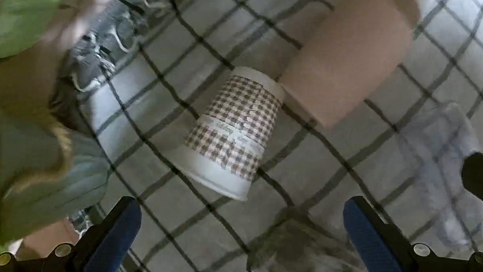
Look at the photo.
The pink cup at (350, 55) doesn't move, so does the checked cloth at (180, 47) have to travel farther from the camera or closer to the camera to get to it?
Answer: Closer.
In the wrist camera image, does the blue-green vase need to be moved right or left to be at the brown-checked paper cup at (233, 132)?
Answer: Right.
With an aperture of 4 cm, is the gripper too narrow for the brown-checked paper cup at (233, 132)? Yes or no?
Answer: Yes.
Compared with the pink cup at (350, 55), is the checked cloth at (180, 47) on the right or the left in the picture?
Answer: Left.
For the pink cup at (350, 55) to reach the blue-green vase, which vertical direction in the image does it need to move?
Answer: Down.
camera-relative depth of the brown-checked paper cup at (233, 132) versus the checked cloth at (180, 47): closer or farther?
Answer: Closer.
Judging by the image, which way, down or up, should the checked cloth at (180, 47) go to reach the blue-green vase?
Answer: Down.
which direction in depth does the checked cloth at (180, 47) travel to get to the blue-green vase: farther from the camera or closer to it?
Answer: Closer.
